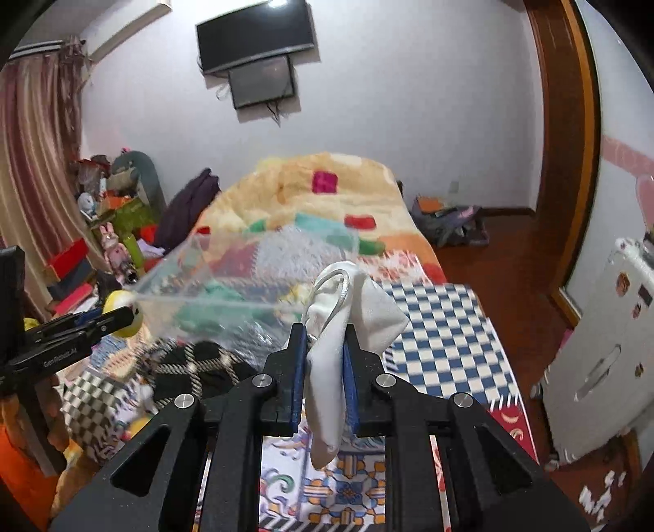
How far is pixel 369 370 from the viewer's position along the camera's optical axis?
84mm

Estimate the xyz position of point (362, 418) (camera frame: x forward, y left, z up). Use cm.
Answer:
(6.4, -1.2, -4.2)

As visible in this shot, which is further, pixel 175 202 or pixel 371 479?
pixel 175 202

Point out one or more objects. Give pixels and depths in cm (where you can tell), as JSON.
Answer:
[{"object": "black-and-beige cloth", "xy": [196, 368], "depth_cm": 19.9}, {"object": "white cloth drawstring pouch", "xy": [348, 311], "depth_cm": 11.9}, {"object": "white suitcase", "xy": [605, 352]}]

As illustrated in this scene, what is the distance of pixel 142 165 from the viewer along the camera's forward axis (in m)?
1.385

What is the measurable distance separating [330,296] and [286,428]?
80 millimetres

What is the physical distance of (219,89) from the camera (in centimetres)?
122.7

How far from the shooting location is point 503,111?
117.7 cm

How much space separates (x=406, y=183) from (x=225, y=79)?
4.634ft

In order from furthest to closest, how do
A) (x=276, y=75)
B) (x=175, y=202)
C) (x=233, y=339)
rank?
(x=276, y=75), (x=175, y=202), (x=233, y=339)

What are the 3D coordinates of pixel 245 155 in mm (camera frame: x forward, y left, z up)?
(1509, 498, 771)

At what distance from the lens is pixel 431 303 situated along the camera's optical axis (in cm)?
29.5

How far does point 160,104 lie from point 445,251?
2.169 meters

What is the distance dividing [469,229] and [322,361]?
1577 millimetres

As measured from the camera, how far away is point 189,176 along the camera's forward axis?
1572 millimetres

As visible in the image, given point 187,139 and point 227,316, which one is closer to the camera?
point 227,316

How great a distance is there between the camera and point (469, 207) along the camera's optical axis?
1272 millimetres

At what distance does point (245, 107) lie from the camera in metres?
1.282
